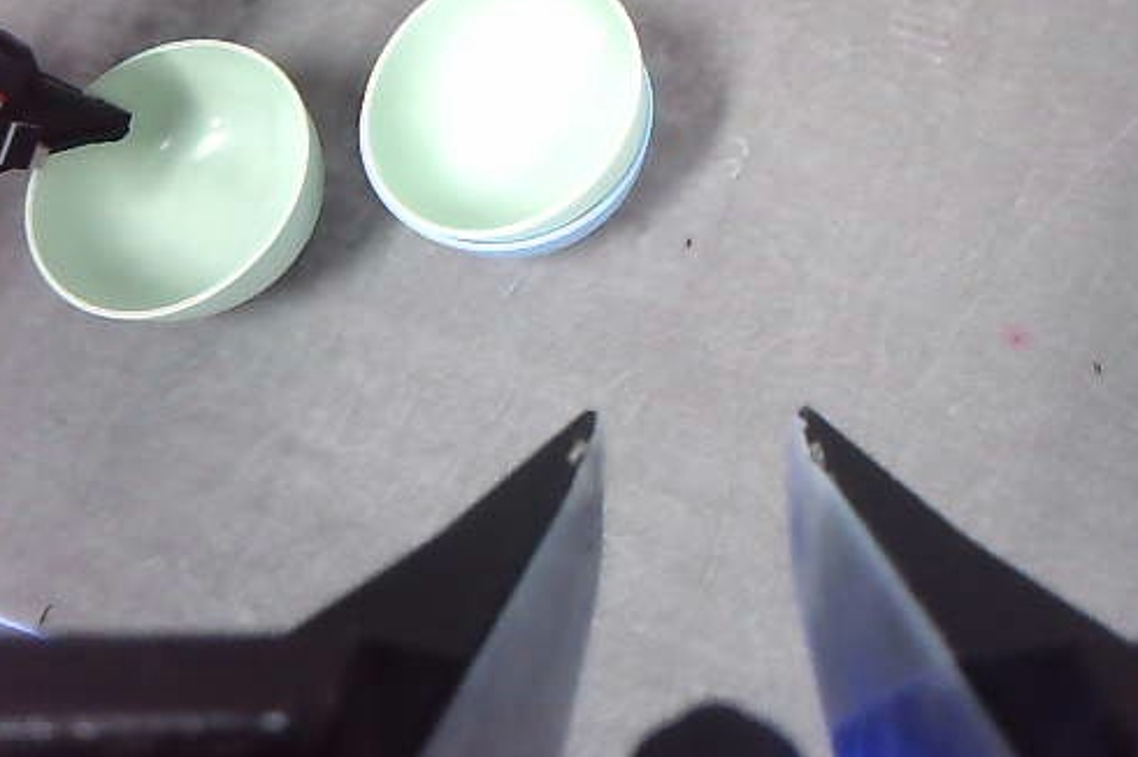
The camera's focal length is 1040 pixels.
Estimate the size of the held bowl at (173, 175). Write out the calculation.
Real size ≈ 12.9 cm
Opposite edges: (29, 181), (323, 181)
Apparent size = 323 − 29 = 294 px
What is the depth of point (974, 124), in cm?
51.9
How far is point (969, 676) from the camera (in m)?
0.073
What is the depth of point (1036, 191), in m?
0.504
